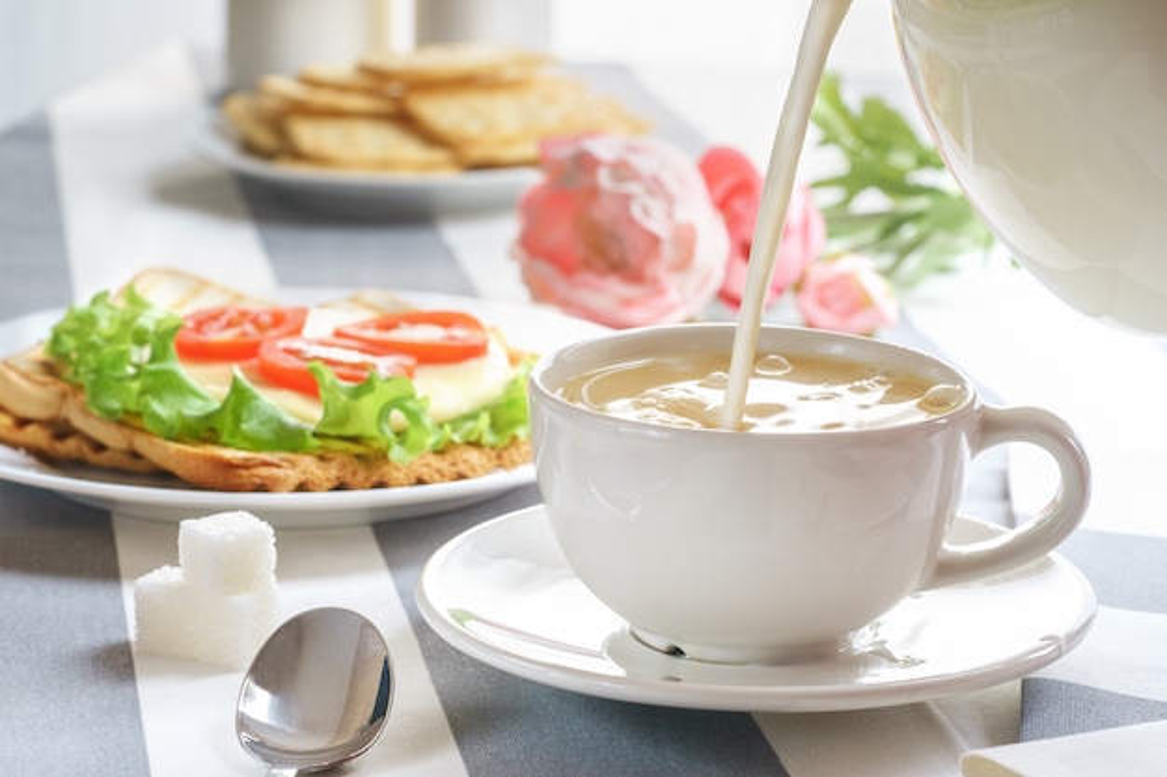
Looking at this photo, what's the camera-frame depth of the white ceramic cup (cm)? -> Maybe 57.3 cm.
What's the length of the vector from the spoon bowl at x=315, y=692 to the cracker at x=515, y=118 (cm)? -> ~60.1 cm
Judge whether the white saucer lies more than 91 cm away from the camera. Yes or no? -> no
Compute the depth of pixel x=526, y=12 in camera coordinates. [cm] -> Depth: 135.7 cm.
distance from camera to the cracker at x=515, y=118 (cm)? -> I'd say 114.6 cm.
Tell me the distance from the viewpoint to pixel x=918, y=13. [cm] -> 59.2 cm.
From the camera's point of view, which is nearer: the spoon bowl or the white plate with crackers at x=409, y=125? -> That would be the spoon bowl.
